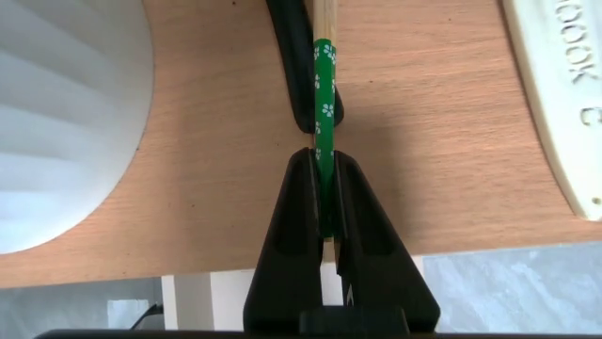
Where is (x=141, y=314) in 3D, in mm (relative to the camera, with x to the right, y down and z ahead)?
(-483, 444, 940)

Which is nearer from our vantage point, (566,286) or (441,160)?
(441,160)

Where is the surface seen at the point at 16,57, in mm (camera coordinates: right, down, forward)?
(-77, -30, 83)

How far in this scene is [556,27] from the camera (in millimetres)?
140

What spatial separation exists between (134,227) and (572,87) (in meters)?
0.219

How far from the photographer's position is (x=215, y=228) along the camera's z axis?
0.503 ft

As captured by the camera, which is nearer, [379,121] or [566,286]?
[379,121]

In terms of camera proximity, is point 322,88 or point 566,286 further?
point 566,286

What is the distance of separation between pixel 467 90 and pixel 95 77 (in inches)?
6.39

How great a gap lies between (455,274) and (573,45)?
35.37 inches

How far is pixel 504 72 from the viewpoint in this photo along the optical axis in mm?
148

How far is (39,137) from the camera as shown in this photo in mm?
97

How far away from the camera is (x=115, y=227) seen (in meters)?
0.155

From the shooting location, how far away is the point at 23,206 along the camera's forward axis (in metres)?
0.106

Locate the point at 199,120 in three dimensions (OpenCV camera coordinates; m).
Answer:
(-0.050, -0.025, 0.155)

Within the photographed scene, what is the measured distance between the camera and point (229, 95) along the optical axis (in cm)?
15.4

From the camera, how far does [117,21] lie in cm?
12.5

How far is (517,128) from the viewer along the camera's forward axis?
0.480 ft

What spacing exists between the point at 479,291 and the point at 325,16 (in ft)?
3.344

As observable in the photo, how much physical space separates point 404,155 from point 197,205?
0.106 meters

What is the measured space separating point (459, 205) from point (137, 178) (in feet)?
0.523
